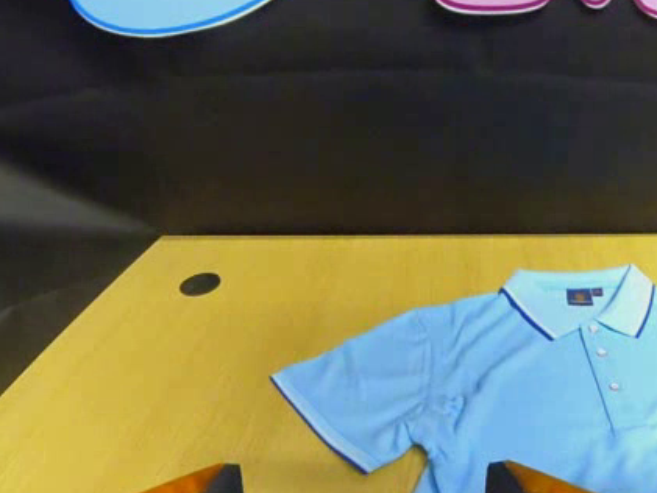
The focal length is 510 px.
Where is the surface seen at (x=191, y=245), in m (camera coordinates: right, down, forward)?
(-0.192, -0.001, 0.688)

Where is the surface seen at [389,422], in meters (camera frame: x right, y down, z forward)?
(0.043, 0.150, 0.357)

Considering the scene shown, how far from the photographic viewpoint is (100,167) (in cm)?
61.3

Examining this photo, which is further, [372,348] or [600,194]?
[600,194]

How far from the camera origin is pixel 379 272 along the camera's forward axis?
570 millimetres

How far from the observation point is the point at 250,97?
1.718ft

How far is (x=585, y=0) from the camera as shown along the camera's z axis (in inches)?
15.30

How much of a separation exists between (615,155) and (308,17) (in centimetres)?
37.3

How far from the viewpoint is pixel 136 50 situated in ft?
1.62

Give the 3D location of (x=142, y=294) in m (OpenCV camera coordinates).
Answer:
(-0.228, 0.065, 0.588)

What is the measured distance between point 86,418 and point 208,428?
124 millimetres

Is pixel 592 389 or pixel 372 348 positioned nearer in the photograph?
pixel 592 389

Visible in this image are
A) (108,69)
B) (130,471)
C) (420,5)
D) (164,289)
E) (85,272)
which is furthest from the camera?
(85,272)

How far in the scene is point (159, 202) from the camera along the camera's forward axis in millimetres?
642

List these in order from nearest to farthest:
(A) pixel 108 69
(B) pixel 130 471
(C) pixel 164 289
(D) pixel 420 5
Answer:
(B) pixel 130 471 < (D) pixel 420 5 < (A) pixel 108 69 < (C) pixel 164 289

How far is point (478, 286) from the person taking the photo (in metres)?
0.52

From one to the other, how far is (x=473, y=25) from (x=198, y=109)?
312mm

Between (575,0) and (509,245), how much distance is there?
334mm

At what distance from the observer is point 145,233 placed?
27.50 inches

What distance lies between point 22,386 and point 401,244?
0.48 meters

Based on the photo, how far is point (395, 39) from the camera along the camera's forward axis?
456mm

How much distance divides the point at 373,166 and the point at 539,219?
213 mm

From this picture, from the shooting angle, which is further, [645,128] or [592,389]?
[645,128]
